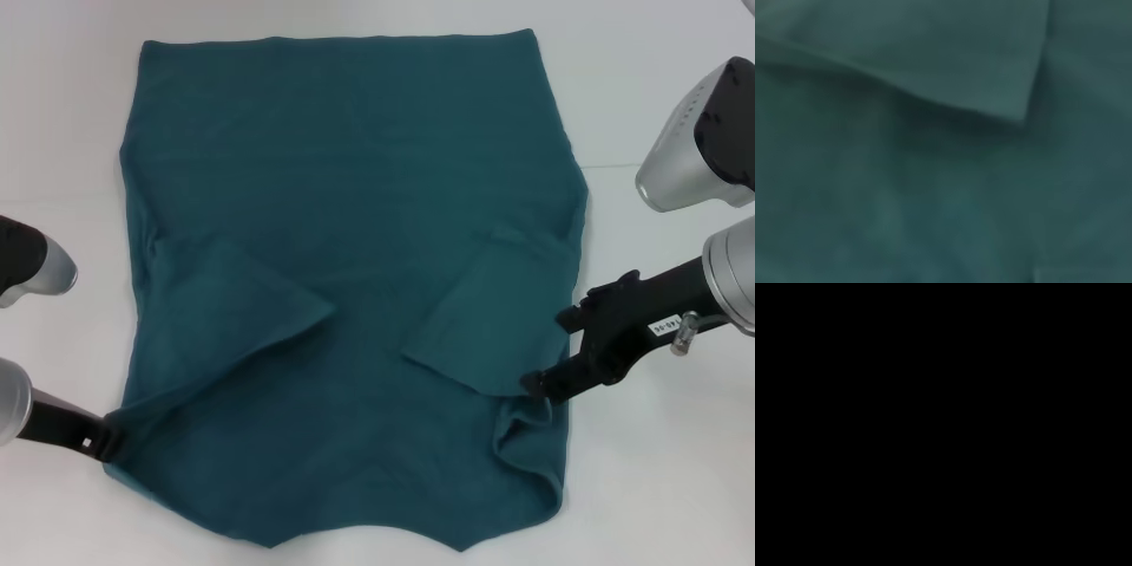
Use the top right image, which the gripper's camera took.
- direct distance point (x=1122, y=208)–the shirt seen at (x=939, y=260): 8.7 cm
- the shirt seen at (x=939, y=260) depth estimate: 33.5 cm
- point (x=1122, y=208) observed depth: 34.8 cm
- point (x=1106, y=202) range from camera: 35.1 cm
